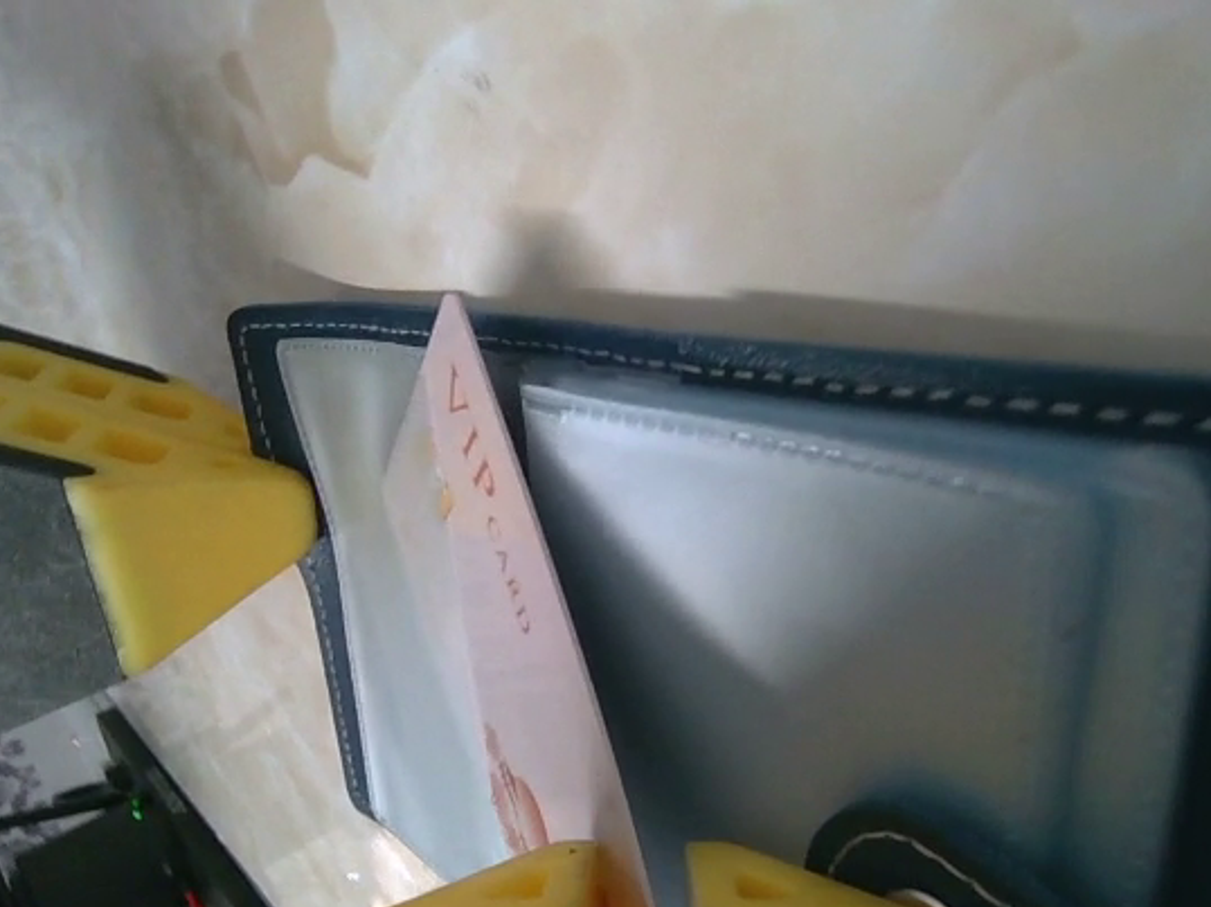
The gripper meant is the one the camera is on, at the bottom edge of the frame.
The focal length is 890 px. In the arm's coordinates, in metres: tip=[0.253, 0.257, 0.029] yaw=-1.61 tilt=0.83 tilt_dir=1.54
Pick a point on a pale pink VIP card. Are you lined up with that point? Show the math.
Pale pink VIP card: at (557, 786)
Where the gripper would land if lowered straight down: (645, 884)
Error right in the picture ≈ -0.016 m
Error up in the picture ≈ 0.002 m
Picture right, in the arm's axes = (cos(yaw), sin(yaw)) = (cos(-1.61), sin(-1.61)) = (-0.039, -0.999)
Picture up, in the arm's axes = (-sin(yaw), cos(yaw)) = (0.999, -0.039)
Move = error right * picture right + error up * picture up = -0.016 * (-0.039, -0.999) + 0.002 * (0.999, -0.039) = (0.003, 0.016) m
New position = tip + move = (0.253, 0.257) + (0.003, 0.016) = (0.256, 0.273) m
Distance to move = sqrt(0.003^2 + 0.016^2) = 0.016 m
Lined up (within 0.02 m)? 0.016 < 0.02, so yes
